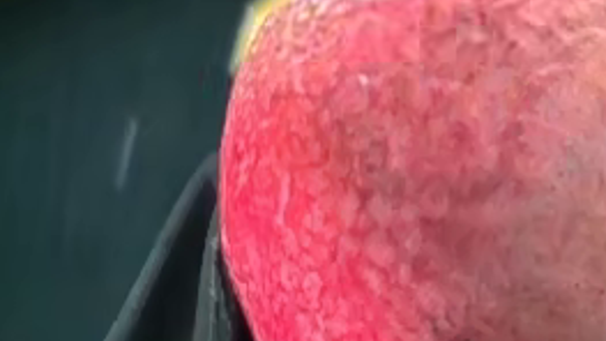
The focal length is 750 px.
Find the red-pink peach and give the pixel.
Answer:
(489, 206)

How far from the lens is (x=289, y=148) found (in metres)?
0.071

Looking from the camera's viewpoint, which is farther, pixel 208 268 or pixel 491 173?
pixel 208 268

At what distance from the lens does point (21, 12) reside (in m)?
0.211

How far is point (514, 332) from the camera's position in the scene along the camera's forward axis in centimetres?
6.2

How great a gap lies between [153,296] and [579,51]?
0.172ft

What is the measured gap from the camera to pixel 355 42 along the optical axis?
0.070 metres

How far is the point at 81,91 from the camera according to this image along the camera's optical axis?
0.218 m

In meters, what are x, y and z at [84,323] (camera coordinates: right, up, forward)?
(-0.064, -0.046, 0.232)

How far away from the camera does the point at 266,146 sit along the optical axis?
2.89 inches

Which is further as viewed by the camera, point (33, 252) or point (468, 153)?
point (33, 252)

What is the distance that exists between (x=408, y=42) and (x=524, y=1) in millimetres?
11

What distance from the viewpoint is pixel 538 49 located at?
0.064m

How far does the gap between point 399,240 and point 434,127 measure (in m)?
0.010

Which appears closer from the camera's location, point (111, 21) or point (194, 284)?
point (194, 284)

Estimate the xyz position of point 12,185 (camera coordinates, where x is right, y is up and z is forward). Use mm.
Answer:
(-80, -4, 220)

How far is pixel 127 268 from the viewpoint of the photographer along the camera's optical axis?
231 mm

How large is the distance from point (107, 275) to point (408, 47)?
181 millimetres
